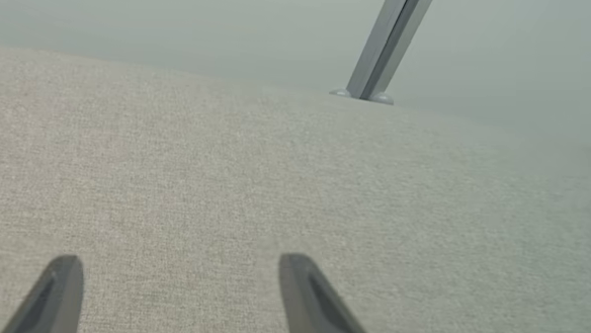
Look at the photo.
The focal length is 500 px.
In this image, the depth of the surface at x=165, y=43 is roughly 26.8 inches.
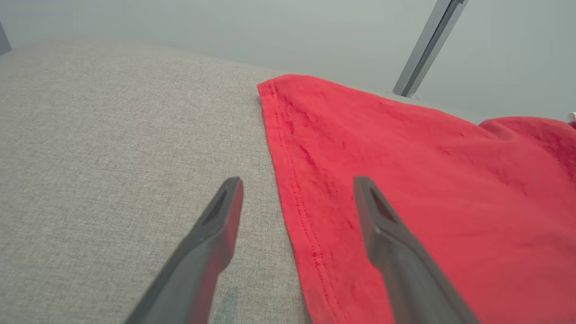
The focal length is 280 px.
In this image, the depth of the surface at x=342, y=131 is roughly 10.1 inches.
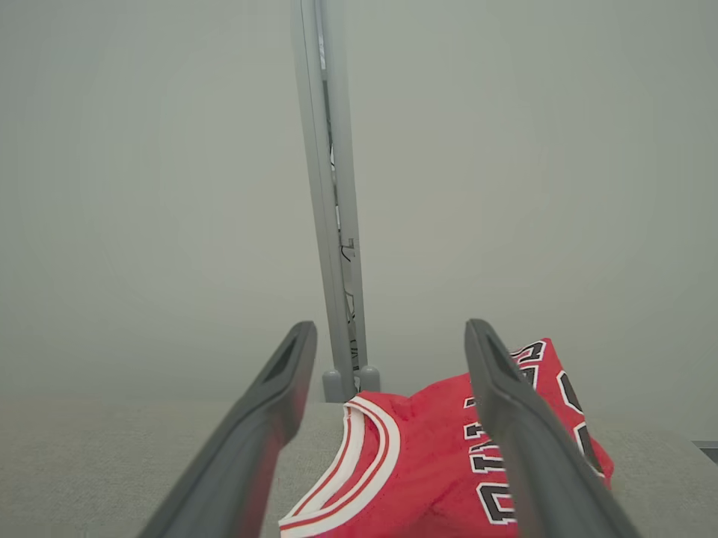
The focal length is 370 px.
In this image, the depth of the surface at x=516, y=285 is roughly 24.4 inches.
